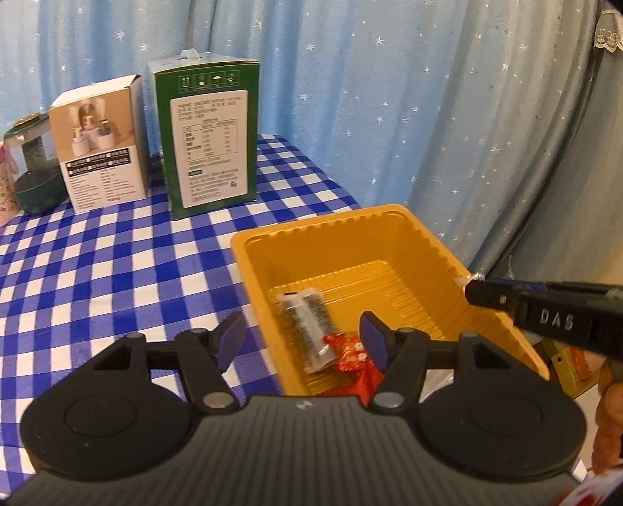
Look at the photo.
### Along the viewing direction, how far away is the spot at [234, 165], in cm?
36.6 cm

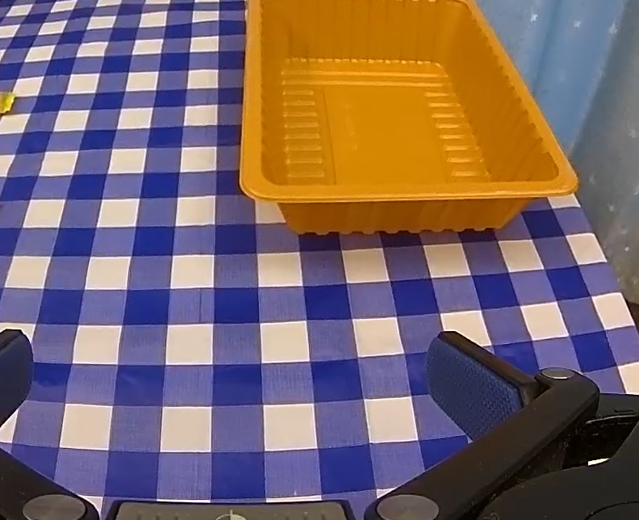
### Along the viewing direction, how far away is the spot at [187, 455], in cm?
30.3 cm

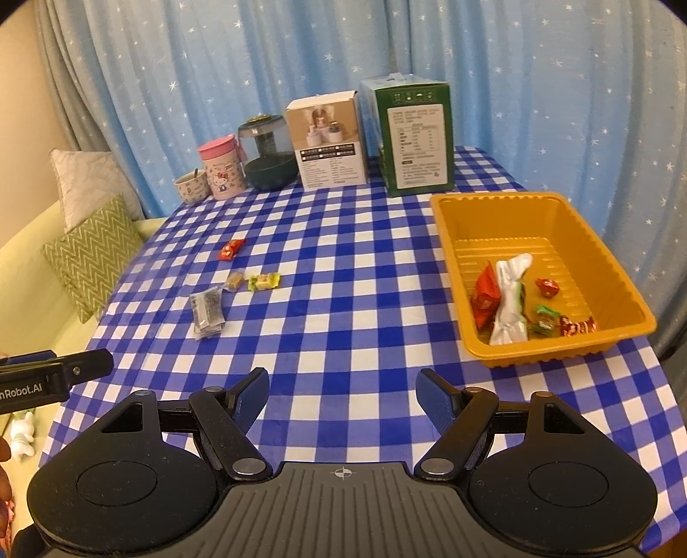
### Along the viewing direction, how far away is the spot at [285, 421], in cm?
28.6 cm

